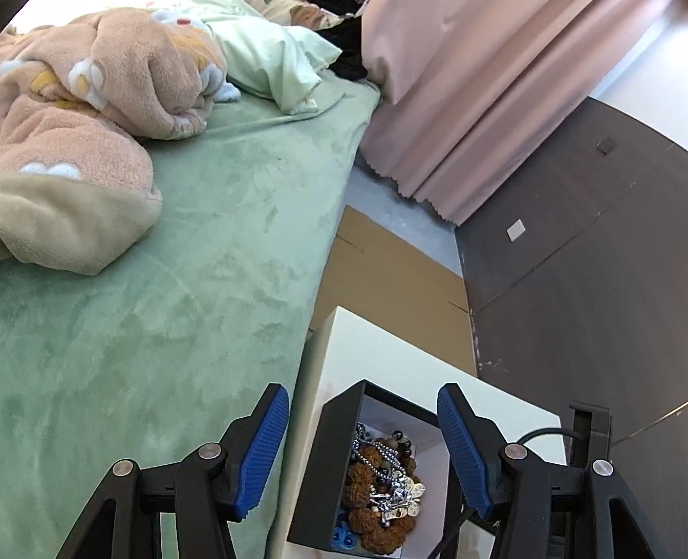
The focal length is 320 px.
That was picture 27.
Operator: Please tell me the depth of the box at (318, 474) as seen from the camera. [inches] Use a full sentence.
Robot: Along the camera's viewing axis, the box at (318, 474) is 6.8 inches out.
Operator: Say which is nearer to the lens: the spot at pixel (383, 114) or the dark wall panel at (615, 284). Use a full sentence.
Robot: Comparing the spot at pixel (383, 114) with the dark wall panel at (615, 284), the nearer to the camera is the dark wall panel at (615, 284).
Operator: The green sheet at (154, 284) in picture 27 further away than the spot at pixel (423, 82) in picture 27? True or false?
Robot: false
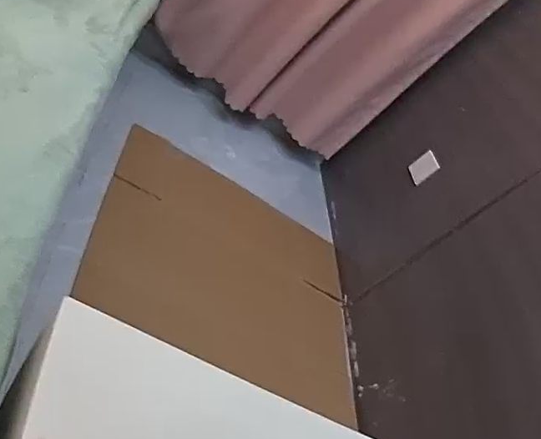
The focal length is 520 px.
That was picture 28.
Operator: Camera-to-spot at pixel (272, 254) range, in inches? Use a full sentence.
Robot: The distance from the camera to the spot at pixel (272, 254) is 50.4 inches.
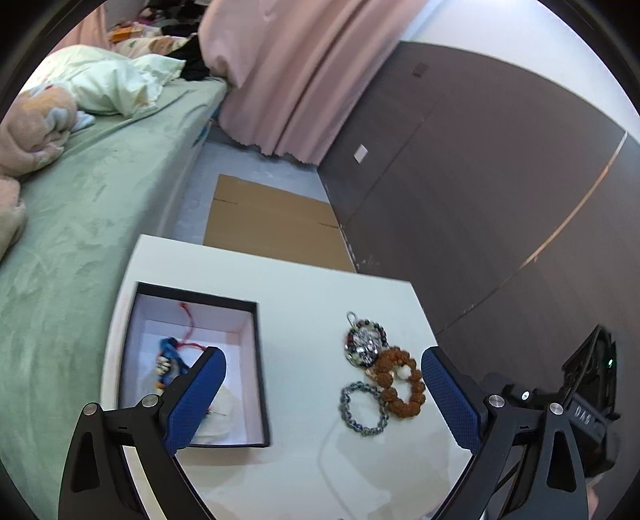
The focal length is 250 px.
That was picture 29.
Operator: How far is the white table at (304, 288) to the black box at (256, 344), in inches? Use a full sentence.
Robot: Measured in 3D, the distance from the white table at (304, 288) to the black box at (256, 344) is 5.6 inches.
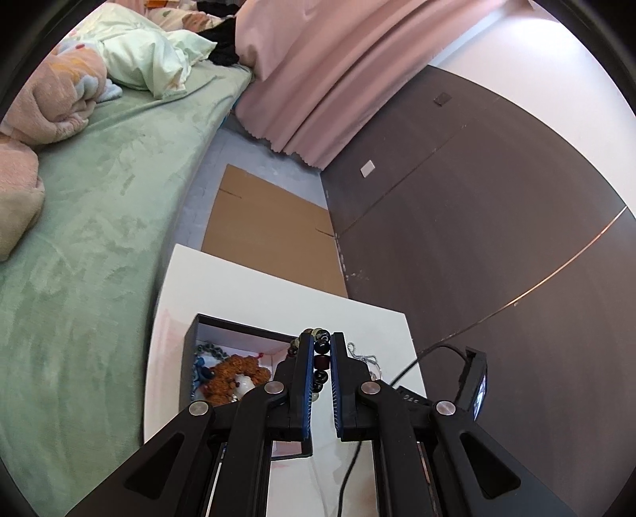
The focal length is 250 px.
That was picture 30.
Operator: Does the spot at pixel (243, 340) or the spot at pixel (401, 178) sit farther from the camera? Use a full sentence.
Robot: In this photo, of the spot at pixel (243, 340) and the spot at pixel (401, 178), the more distant one is the spot at pixel (401, 178).
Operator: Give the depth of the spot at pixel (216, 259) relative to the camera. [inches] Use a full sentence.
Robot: The camera sees the spot at pixel (216, 259) at a depth of 11.1 inches.
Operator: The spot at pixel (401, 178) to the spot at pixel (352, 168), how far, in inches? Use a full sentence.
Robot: The distance of the spot at pixel (401, 178) from the spot at pixel (352, 168) is about 17.2 inches.
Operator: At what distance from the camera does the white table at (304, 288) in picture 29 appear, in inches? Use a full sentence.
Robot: From where the picture was taken, the white table at (304, 288) in picture 29 is about 12.3 inches away.
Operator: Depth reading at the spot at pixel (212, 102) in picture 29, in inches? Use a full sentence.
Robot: Along the camera's viewing axis, the spot at pixel (212, 102) in picture 29 is 27.2 inches out.
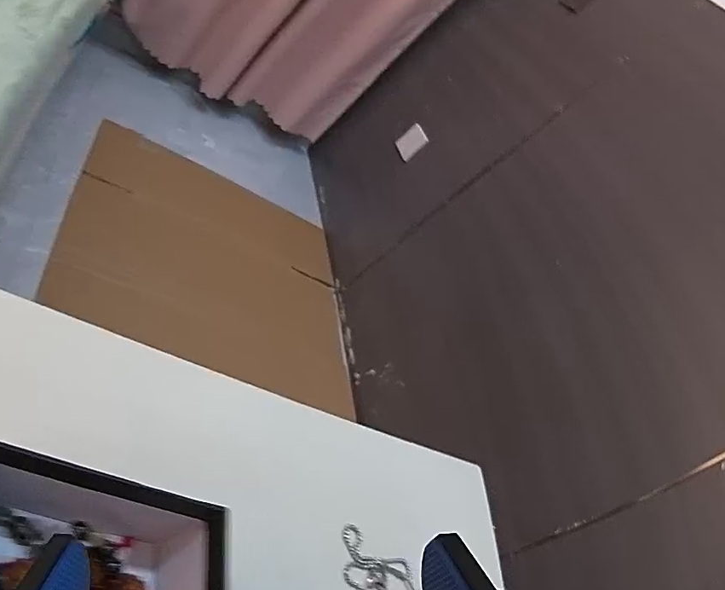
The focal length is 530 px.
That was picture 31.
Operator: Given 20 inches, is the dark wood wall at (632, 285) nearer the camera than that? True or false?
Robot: false
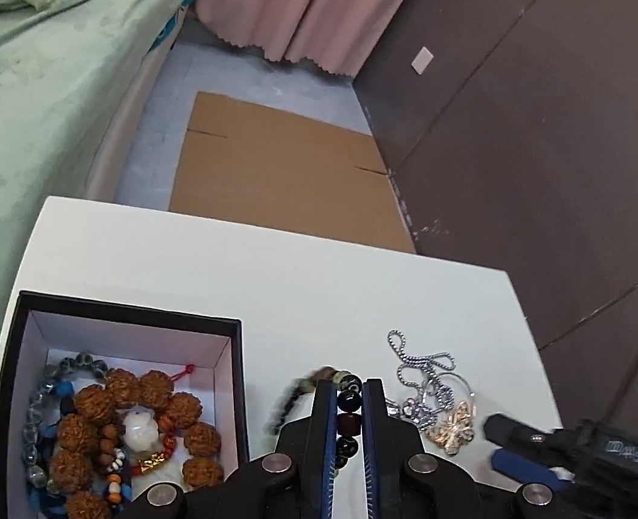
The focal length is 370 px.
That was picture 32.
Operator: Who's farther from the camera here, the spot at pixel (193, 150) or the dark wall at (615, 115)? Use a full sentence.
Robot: Of the spot at pixel (193, 150) and the dark wall at (615, 115), the one sitting further away is the spot at pixel (193, 150).
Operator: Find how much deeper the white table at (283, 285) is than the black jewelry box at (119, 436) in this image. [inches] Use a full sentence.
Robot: The extra depth of the white table at (283, 285) over the black jewelry box at (119, 436) is 4.5 inches.
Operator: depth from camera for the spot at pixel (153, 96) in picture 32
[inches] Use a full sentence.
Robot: The depth of the spot at pixel (153, 96) in picture 32 is 40.2 inches.
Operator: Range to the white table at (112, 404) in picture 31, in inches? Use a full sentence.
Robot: The estimated depth of the white table at (112, 404) in picture 31 from the camera is 9.2 inches.
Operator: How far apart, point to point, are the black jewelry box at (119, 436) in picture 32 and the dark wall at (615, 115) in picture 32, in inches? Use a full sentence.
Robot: The direct distance between the black jewelry box at (119, 436) in picture 32 and the dark wall at (615, 115) in picture 32 works out to 33.7 inches.
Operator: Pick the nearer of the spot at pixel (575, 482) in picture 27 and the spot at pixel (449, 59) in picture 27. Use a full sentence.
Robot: Checking the spot at pixel (575, 482) in picture 27 against the spot at pixel (449, 59) in picture 27, the one with less depth is the spot at pixel (575, 482) in picture 27.
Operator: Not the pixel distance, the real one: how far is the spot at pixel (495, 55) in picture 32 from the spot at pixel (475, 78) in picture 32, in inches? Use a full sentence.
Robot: Taking depth into account, the spot at pixel (495, 55) in picture 32 and the spot at pixel (475, 78) in picture 32 are 3.7 inches apart.
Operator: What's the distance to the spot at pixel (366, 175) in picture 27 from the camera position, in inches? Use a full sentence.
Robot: Relative to the camera, the spot at pixel (366, 175) in picture 27 sits at a depth of 63.5 inches.
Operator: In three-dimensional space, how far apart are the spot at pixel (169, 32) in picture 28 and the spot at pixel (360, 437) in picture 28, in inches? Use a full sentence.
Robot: The vector from the spot at pixel (169, 32) in picture 28 to the spot at pixel (360, 437) in picture 28 has a length of 55.8 inches.
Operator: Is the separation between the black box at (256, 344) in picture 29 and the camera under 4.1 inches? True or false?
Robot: false
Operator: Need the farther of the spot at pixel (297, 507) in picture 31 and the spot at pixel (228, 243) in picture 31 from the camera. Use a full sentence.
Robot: As for the spot at pixel (297, 507) in picture 31 and the spot at pixel (228, 243) in picture 31, the farther away is the spot at pixel (228, 243) in picture 31.
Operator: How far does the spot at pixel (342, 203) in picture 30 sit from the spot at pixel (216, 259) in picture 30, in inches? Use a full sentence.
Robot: The real-world distance between the spot at pixel (216, 259) in picture 30 and the spot at pixel (342, 203) in picture 30 is approximately 47.3 inches.
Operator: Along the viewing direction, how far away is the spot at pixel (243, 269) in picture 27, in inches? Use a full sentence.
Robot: Along the camera's viewing axis, the spot at pixel (243, 269) in picture 27 is 11.0 inches out.
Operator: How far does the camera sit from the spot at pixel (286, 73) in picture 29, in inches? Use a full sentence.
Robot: From the lens, the spot at pixel (286, 73) in picture 29 is about 40.1 inches away.
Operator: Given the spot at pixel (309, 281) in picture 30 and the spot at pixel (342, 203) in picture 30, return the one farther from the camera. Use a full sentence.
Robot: Checking the spot at pixel (309, 281) in picture 30 against the spot at pixel (342, 203) in picture 30, the farther from the camera turns out to be the spot at pixel (342, 203) in picture 30.
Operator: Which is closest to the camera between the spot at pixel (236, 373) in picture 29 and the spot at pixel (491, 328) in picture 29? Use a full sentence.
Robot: In the comparison between the spot at pixel (236, 373) in picture 29 and the spot at pixel (491, 328) in picture 29, the closer to the camera is the spot at pixel (236, 373) in picture 29.
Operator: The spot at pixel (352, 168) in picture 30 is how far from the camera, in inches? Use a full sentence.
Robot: From where the picture was taken, the spot at pixel (352, 168) in picture 30 is about 54.9 inches away.
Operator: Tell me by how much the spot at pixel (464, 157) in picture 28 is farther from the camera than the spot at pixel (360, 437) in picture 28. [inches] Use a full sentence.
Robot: Along the viewing axis, the spot at pixel (464, 157) in picture 28 lies beyond the spot at pixel (360, 437) in picture 28 by 36.1 inches.
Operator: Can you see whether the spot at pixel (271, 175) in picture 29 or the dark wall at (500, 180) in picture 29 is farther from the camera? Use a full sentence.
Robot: Of the spot at pixel (271, 175) in picture 29 and the dark wall at (500, 180) in picture 29, the one farther from the camera is the spot at pixel (271, 175) in picture 29.
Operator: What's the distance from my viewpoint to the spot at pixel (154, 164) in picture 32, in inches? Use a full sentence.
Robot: From where the picture was taken, the spot at pixel (154, 164) in picture 32 is about 33.9 inches away.
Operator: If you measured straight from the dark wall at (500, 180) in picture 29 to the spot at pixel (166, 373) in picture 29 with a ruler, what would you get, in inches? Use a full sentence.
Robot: The real-world distance between the dark wall at (500, 180) in picture 29 and the spot at pixel (166, 373) in picture 29 is approximately 34.0 inches.
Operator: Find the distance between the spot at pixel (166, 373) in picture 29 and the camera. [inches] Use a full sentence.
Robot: The distance between the lens and the spot at pixel (166, 373) in picture 29 is 5.5 inches.
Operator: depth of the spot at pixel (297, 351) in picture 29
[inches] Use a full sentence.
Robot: The depth at the spot at pixel (297, 351) in picture 29 is 9.9 inches.
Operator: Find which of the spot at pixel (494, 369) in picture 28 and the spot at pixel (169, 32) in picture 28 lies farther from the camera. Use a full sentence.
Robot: Between the spot at pixel (494, 369) in picture 28 and the spot at pixel (169, 32) in picture 28, the one lying at greater depth is the spot at pixel (169, 32) in picture 28.
